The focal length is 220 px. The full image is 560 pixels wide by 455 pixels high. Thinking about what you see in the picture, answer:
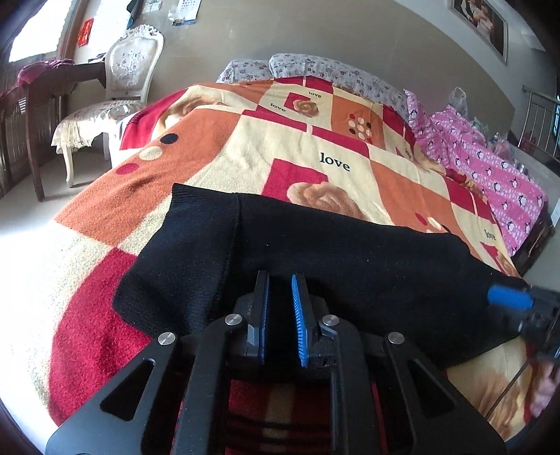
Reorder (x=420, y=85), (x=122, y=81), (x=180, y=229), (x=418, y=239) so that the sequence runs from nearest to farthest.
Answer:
(x=180, y=229) < (x=418, y=239) < (x=122, y=81) < (x=420, y=85)

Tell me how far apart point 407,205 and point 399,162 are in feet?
0.433

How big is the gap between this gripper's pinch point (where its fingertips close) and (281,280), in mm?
11

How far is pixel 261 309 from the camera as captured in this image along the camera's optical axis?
0.280 feet

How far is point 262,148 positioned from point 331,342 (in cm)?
30.7

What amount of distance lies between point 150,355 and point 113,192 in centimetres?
18.0

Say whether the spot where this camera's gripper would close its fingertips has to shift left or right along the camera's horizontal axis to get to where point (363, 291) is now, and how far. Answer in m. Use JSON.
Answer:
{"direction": "right", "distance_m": 0.057}

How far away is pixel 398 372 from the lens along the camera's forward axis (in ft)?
0.157

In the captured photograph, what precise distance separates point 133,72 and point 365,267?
1598 mm

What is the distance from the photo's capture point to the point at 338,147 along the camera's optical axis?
0.370 m

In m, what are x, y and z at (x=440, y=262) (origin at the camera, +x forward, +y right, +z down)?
(0.165, 0.160, 0.033)

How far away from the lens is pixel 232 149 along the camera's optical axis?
1.005 feet

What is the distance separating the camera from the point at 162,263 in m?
0.106

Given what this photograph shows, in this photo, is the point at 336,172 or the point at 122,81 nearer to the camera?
the point at 336,172

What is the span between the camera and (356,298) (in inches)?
4.94

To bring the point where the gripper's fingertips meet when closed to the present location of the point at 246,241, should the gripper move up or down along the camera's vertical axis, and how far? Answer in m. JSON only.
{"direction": "up", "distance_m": 0.027}

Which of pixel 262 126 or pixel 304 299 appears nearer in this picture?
pixel 304 299

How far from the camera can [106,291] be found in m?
0.096

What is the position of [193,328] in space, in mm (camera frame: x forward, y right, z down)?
(95, -42, 50)

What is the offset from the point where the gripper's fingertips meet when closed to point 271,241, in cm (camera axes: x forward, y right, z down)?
(0.5, -0.3, -2.7)

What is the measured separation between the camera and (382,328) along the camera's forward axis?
11.3cm

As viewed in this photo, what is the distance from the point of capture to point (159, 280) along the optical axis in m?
0.100

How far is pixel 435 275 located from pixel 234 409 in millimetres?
183

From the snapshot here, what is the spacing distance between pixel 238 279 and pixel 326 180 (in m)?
0.236

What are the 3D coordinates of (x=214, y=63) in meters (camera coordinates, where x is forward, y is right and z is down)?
(1.056, -0.411, -1.080)

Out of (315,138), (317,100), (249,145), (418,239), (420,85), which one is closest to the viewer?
(418,239)
